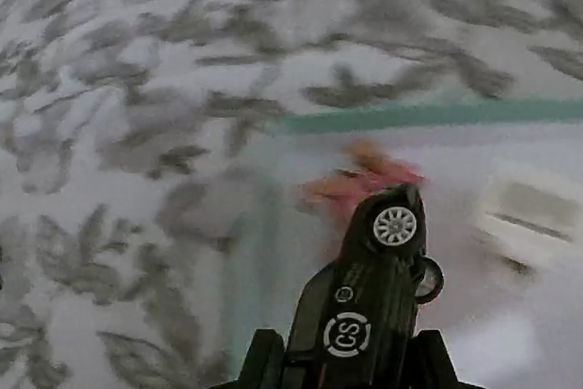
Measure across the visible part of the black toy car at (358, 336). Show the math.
Actual span ≈ 2.6 cm
Endpoints: (292, 326), (407, 344)
Span in the image = sqrt((407 - 292)^2 + (344 - 326)^2) = 116 px
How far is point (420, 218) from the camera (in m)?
0.114
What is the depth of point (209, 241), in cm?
25.6
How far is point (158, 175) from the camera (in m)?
0.282
